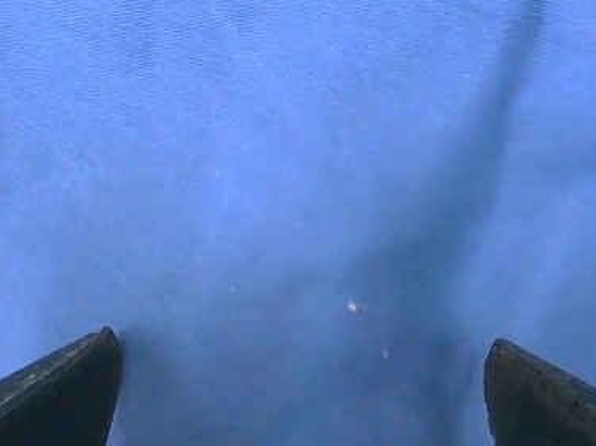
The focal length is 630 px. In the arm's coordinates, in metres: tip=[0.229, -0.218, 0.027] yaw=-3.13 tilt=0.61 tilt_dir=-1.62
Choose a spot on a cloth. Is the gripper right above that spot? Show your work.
Cloth: pixel (325, 140)
Going straight down, the gripper lands at: (297, 344)
Gap right in the image: about 0.007 m
Gap up in the image: about 0.049 m
Image right, in the arm's axes = (cos(yaw), sin(yaw)) = (cos(-3.13), sin(-3.13)) = (-1.000, -0.012)
Image up, in the arm's axes = (-sin(yaw), cos(yaw)) = (0.012, -1.000)
Move = gap right * image right + gap up * image up = 0.007 * (-1.000, -0.012) + 0.049 * (0.012, -1.000) = (-0.006, -0.049) m
New position = tip + move = (0.229, -0.218) + (-0.006, -0.049) = (0.223, -0.267) m
Distance to move = sqrt((-0.006)^2 + (-0.049)^2) = 0.049 m
Lined up (within 0.02 m)? 0.049 >= 0.02, so no
